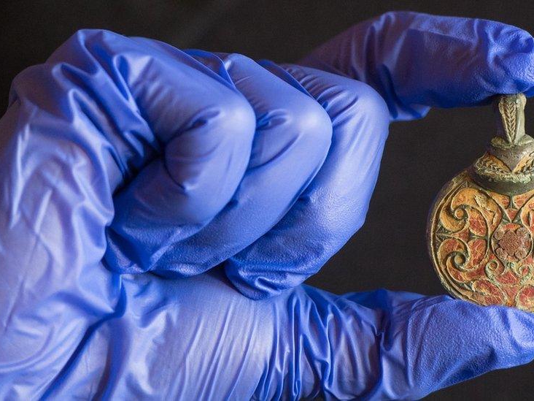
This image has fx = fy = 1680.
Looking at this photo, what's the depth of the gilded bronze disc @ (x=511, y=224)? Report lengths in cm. 43.8 centimeters
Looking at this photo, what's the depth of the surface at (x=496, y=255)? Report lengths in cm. 43.9 centimeters
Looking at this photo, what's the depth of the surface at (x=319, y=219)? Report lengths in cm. 42.4 centimeters
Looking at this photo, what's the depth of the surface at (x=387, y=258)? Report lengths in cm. 57.7 centimeters
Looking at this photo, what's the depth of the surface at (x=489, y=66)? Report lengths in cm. 42.4 centimeters
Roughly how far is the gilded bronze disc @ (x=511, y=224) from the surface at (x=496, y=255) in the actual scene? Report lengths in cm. 0.9 centimeters
